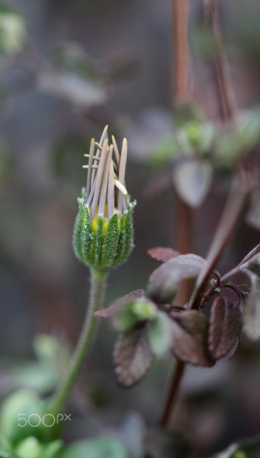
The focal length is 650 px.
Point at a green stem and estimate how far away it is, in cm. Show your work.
Location: (81, 341)
Edges: (55, 416), (104, 271)
Span in the image = √((104 - 55)² + (416 - 271)²) = 153 px
Real span ≈ 2.9 cm
Distance = focal length × real span / span in the image = 650 × 2.9 / 153 = 12.3 cm
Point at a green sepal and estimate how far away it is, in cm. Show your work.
Location: (125, 236)
Edges: (120, 264), (134, 201)
Span in the image = √((134 - 120)² + (264 - 201)²) = 65 px
Real span ≈ 1.1 cm
Distance = focal length × real span / span in the image = 650 × 1.1 / 65 = 11.0 cm
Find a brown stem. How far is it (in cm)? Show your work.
Location: (172, 392)
Edges: (163, 426), (181, 361)
Span in the image = √((181 - 163)² + (426 - 361)²) = 67 px
Real span ≈ 1.3 cm
Distance = focal length × real span / span in the image = 650 × 1.3 / 67 = 12.6 cm
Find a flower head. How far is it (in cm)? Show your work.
Location: (104, 208)
Edges: (102, 268), (106, 127)
Span in the image = √((106 - 102)² + (268 - 127)²) = 141 px
Real span ≈ 2.3 cm
Distance = focal length × real span / span in the image = 650 × 2.3 / 141 = 10.6 cm
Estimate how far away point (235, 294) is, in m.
0.101
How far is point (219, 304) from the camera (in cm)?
9.9
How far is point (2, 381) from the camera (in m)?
0.169
